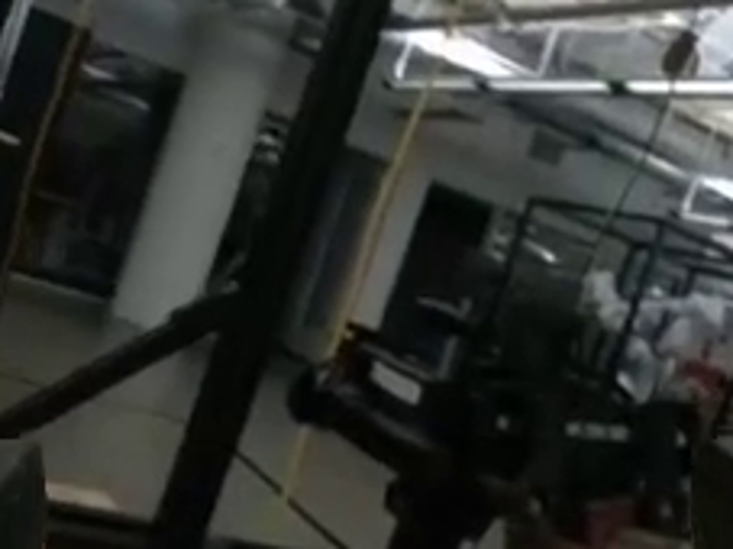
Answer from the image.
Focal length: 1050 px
How much distance lies between the spot at pixel (179,237) and the spot at pixel (20,524), point to point? Give it in meters. Round it.
~4.3 m

Compute the depth of the spot at pixel (418,82) in camera coordinates. Give it in meters. Round it.
~4.3 m

How far is the spot at pixel (389,104) from me, looking through this camera? Give it in meters. Round it.
~4.3 m

How far away does the spot at pixel (75,511) sit from the point where this was shot? Give it in meters. Round it.
~0.8 m

What depth does the camera see the spot at pixel (20,524) at? Give it in meters. Round it.
~0.1 m

From this vantage point, how far off is the spot at pixel (582,153)? Give it in meters. Round it.
~4.6 m

